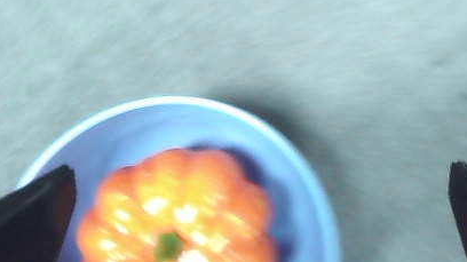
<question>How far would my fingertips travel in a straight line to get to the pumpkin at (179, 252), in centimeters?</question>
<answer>~9.5 centimeters</answer>
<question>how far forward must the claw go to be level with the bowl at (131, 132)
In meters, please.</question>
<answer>~0.097 meters</answer>
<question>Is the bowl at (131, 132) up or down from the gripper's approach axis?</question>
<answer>down</answer>
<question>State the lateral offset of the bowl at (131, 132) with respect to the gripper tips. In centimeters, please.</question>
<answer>5.9 centimeters left</answer>
